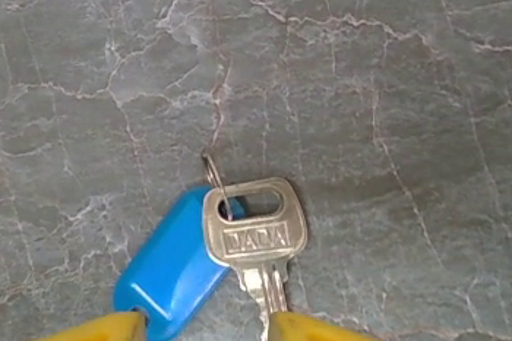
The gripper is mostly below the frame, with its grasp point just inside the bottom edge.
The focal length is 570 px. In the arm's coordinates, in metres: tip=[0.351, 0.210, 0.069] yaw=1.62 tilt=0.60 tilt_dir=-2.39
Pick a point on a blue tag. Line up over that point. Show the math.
Blue tag: pixel (171, 271)
Where the gripper would land: (289, 266)
Offset right in the picture ≈ -0.029 m
Offset up in the picture ≈ -0.004 m
Picture right, in the arm's axes = (cos(yaw), sin(yaw)) = (cos(1.62), sin(1.62)) = (-0.049, 0.999)
Picture up, in the arm's axes = (-sin(yaw), cos(yaw)) = (-0.999, -0.049)
Move = offset right × picture right + offset up × picture up = -0.029 × (-0.049, 0.999) + (-0.004) × (-0.999, -0.049) = (0.005, -0.029) m
Target = tip + move = (0.351, 0.210) + (0.005, -0.029) = (0.356, 0.181) m
Distance to move = √(0.005² + (-0.029)²) = 0.029 m
Already lined up (within 0.02 m)? 0.029 ≥ 0.02, so no
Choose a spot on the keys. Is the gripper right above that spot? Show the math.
Keys: pixel (255, 233)
Where the gripper would land: (289, 266)
Offset right in the picture ≈ -0.008 m
Offset up in the picture ≈ 0.008 m
Picture right, in the arm's axes = (cos(yaw), sin(yaw)) = (cos(1.62), sin(1.62)) = (-0.049, 0.999)
Picture up, in the arm's axes = (-sin(yaw), cos(yaw)) = (-0.999, -0.049)
Move = offset right × picture right + offset up × picture up = -0.008 × (-0.049, 0.999) + 0.008 × (-0.999, -0.049) = (-0.008, -0.008) m
Target = tip + move = (0.351, 0.210) + (-0.008, -0.008) = (0.343, 0.202) m
Distance to move = √((-0.008)² + (-0.008)²) = 0.011 m
Lined up (within 0.02 m)? 0.011 < 0.02, so yes
